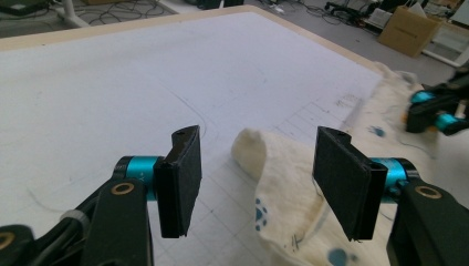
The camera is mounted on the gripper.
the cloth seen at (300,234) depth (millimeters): 141
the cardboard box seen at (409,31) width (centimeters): 43.7
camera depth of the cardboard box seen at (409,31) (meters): 2.460
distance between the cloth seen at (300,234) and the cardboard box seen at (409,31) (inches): 122.9
